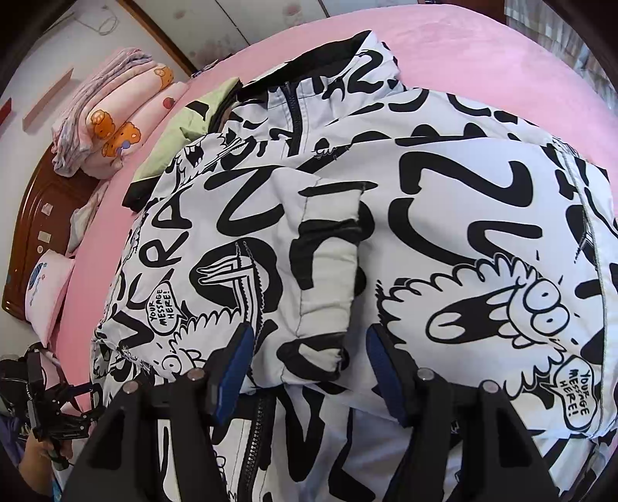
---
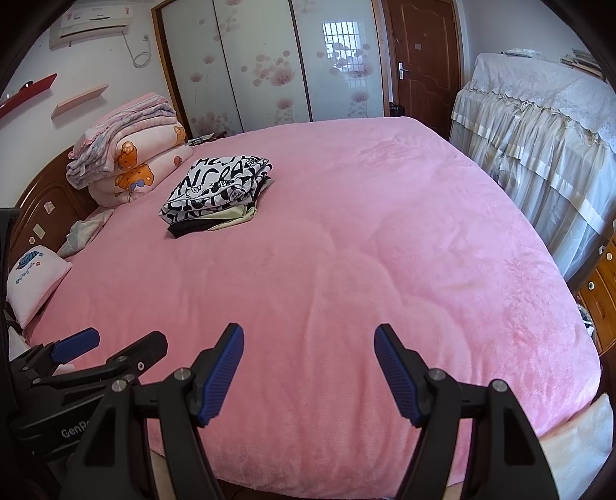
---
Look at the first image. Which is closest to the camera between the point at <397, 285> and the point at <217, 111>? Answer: The point at <397, 285>
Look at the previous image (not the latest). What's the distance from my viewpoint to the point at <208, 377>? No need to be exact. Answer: 70 mm
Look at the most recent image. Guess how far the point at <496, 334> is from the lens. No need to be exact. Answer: 272 mm
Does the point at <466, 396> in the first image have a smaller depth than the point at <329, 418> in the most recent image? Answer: Yes
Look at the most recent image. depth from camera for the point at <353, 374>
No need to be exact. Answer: 287 mm
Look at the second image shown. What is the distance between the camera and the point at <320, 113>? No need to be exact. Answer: 1857 mm
